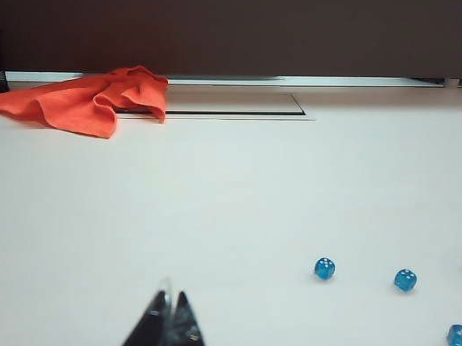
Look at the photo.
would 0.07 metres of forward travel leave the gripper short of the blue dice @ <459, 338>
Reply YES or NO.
YES

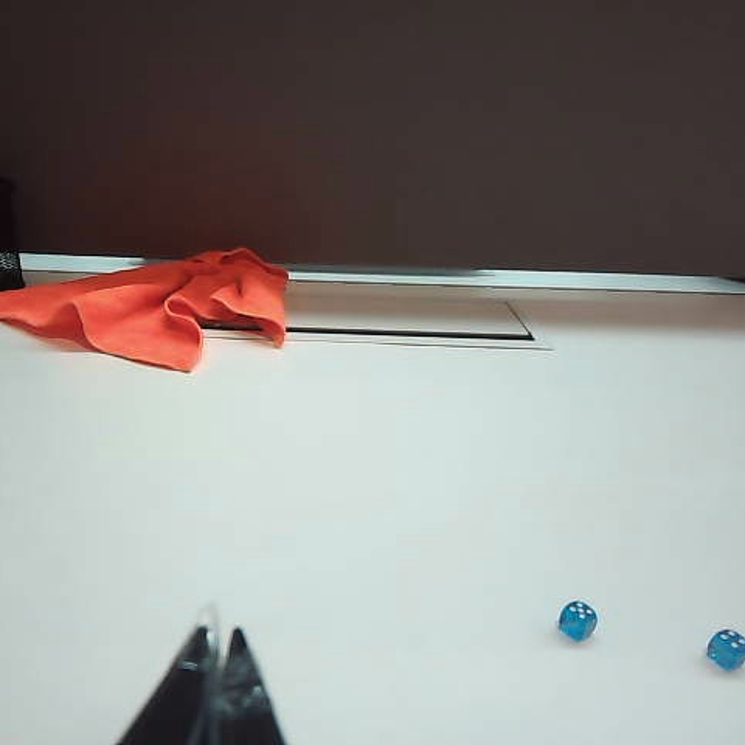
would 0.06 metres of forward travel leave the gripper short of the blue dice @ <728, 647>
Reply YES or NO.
YES

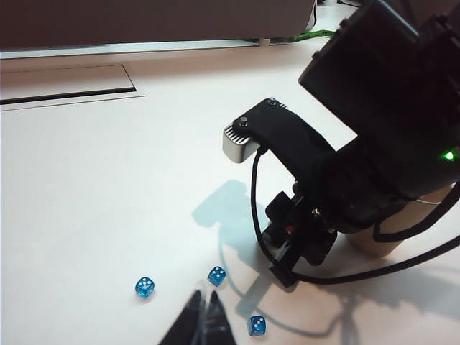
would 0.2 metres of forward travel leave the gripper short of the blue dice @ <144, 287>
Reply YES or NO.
NO

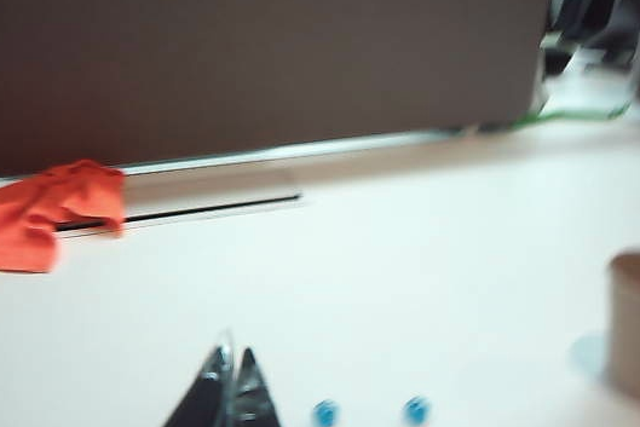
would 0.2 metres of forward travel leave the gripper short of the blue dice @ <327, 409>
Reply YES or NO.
NO

